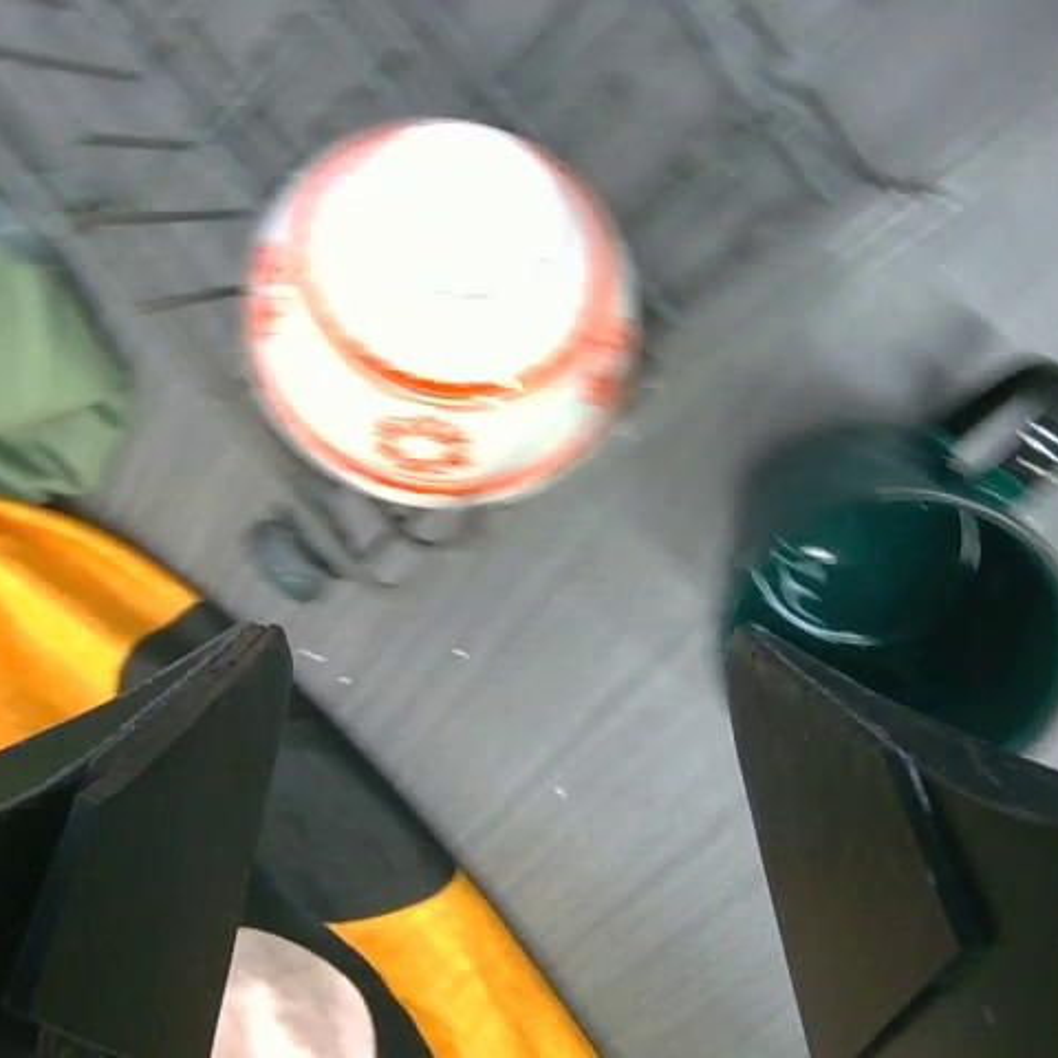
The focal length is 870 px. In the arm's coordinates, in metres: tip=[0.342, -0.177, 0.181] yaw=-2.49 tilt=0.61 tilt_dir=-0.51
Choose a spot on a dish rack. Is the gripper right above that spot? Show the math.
Dish rack: pixel (133, 126)
Going straight down, the gripper lands at: (637, 439)
Offset right in the picture ~ -0.185 m
Offset up in the picture ~ 0.104 m
Picture right, in the arm's axes = (cos(yaw), sin(yaw)) = (cos(-2.49), sin(-2.49)) = (-0.795, -0.606)
Picture up, in the arm's axes = (-sin(yaw), cos(yaw)) = (0.606, -0.795)
Move = offset right * picture right + offset up * picture up = -0.185 * (-0.795, -0.606) + 0.104 * (0.606, -0.795) = (0.210, 0.029) m
New position = tip + move = (0.342, -0.177) + (0.210, 0.029) = (0.552, -0.148) m
Distance to move = sqrt(0.210**2 + 0.029**2) = 0.212 m
Lined up (within 0.02 m)? 0.212 >= 0.02, so no
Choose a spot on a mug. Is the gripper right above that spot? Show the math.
Mug: pixel (891, 560)
Going straight down, the gripper lands at: (637, 439)
Offset right in the picture ~ 0.088 m
Offset up in the picture ~ -0.035 m
Picture right, in the arm's axes = (cos(yaw), sin(yaw)) = (cos(-2.49), sin(-2.49)) = (-0.795, -0.606)
Picture up, in the arm's axes = (-sin(yaw), cos(yaw)) = (0.606, -0.795)
Move = offset right * picture right + offset up * picture up = 0.088 * (-0.795, -0.606) + (-0.035) * (0.606, -0.795) = (-0.091, -0.026) m
New position = tip + move = (0.342, -0.177) + (-0.091, -0.026) = (0.251, -0.203) m
Distance to move = sqrt((-0.091)**2 + (-0.026)**2) = 0.095 m
Lined up (within 0.02 m)? 0.095 >= 0.02, so no
